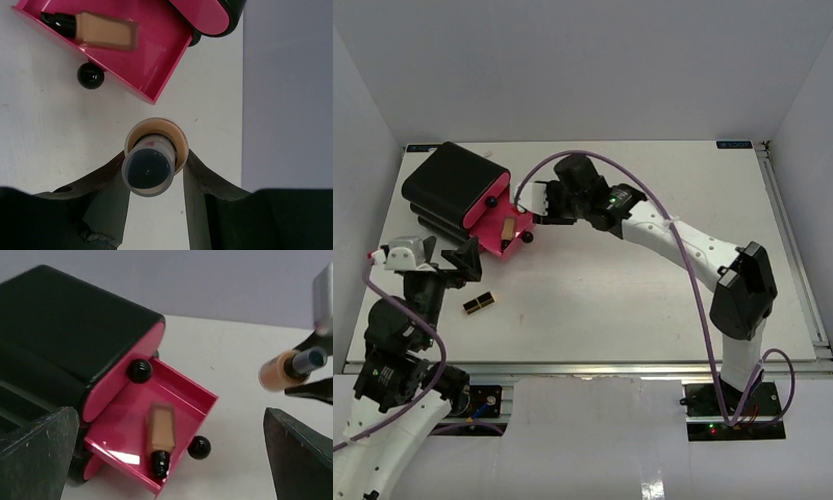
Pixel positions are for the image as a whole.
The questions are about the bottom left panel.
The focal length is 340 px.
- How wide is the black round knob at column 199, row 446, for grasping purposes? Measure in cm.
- The black round knob at column 199, row 446: about 2.6 cm.
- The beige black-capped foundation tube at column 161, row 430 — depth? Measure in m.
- About 0.417 m from the camera.
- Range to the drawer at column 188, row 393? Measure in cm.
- That's 49.5 cm.
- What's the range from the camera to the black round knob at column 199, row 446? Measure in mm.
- Looks like 422 mm.
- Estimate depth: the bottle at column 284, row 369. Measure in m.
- The camera is 0.332 m from the bottle at column 284, row 369.
